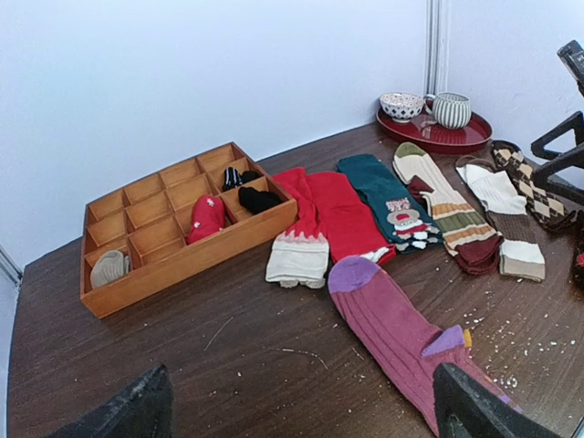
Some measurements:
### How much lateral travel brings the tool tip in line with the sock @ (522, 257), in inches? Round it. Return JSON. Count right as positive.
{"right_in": 12}

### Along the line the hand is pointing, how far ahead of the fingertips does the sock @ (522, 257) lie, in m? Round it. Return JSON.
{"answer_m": 0.25}

